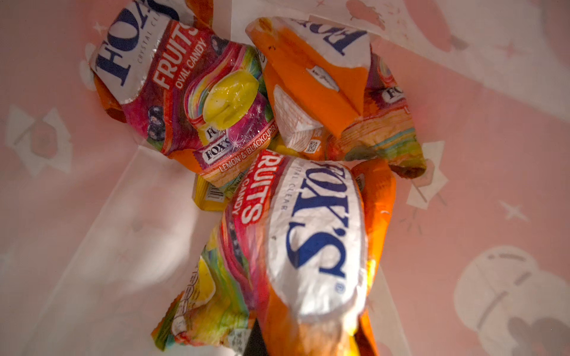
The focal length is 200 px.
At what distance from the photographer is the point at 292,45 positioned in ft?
0.364

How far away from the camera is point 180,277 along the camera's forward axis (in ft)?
0.489

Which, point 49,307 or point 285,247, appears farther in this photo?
point 49,307

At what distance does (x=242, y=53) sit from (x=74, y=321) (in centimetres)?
19.3

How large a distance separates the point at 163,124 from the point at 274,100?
79 mm

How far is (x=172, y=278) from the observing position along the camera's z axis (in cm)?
14.8

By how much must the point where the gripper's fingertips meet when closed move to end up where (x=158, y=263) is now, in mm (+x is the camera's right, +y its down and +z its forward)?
(-89, -3, 56)

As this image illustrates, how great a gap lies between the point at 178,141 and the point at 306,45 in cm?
10.2

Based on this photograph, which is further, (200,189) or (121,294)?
(200,189)

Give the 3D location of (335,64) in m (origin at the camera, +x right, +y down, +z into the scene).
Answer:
(0.030, -0.063, 0.103)

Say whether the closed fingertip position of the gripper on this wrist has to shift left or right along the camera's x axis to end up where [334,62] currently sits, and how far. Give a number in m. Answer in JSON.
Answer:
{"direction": "right", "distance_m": 0.031}

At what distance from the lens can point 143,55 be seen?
12.7cm

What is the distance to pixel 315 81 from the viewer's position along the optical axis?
0.106 m

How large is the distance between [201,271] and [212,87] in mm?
107

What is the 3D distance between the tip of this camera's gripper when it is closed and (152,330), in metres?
0.095

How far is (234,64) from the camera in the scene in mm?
132

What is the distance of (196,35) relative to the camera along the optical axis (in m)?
0.129

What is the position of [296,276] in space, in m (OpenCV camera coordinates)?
(0.006, 0.025, 0.065)

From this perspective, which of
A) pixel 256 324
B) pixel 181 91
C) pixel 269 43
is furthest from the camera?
pixel 181 91

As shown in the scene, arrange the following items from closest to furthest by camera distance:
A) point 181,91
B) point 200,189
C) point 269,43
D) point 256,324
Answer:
point 256,324, point 269,43, point 181,91, point 200,189

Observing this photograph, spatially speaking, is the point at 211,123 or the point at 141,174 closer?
the point at 211,123

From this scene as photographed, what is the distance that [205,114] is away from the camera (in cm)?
13.6

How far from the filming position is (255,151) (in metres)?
0.142

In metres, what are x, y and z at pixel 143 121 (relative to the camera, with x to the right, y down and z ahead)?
(-0.091, -0.046, 0.136)

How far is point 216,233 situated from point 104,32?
0.148m

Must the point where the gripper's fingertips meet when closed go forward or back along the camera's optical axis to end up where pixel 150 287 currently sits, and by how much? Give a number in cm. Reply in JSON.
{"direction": "forward", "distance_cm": 4.8}

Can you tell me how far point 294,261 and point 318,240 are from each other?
11 mm
